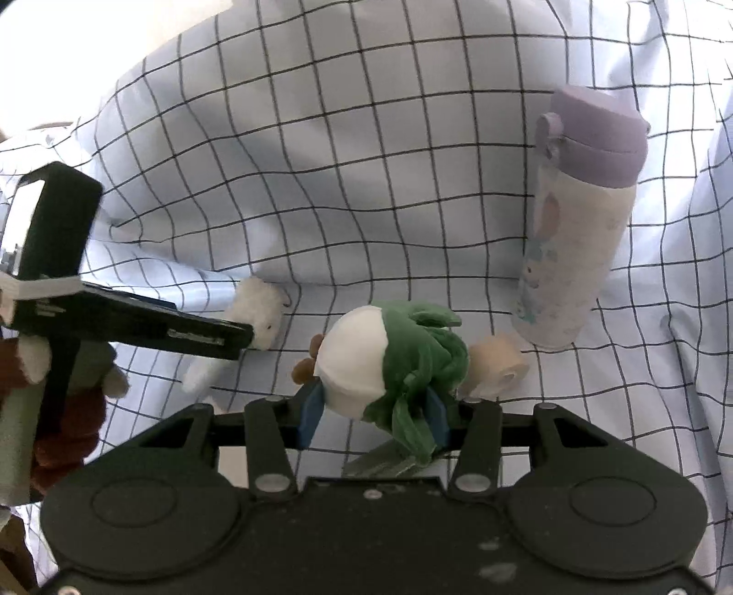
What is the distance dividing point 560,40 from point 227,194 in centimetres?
25.9

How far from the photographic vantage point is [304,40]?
0.162 meters

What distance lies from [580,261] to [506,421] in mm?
124

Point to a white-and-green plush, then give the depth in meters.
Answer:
[385,362], 0.121 meters

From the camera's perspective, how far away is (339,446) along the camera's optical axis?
0.733 feet

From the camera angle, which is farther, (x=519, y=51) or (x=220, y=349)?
(x=220, y=349)

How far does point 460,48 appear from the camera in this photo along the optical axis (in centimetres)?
15.9

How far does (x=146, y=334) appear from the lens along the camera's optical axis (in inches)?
5.97

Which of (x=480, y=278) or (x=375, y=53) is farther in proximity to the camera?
(x=480, y=278)

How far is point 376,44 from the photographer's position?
0.163m

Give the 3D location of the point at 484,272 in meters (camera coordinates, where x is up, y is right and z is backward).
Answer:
(0.025, 0.087, -0.264)

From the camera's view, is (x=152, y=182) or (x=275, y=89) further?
(x=152, y=182)

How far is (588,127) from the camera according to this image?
0.112m

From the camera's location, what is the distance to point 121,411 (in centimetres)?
25.3

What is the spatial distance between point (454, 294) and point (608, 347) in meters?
0.139

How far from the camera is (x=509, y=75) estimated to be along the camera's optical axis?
163 millimetres

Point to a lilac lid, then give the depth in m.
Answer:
(597, 141), 0.113 m

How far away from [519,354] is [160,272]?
30.9 centimetres

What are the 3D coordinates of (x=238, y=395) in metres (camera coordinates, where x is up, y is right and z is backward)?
(-0.076, -0.113, -0.258)
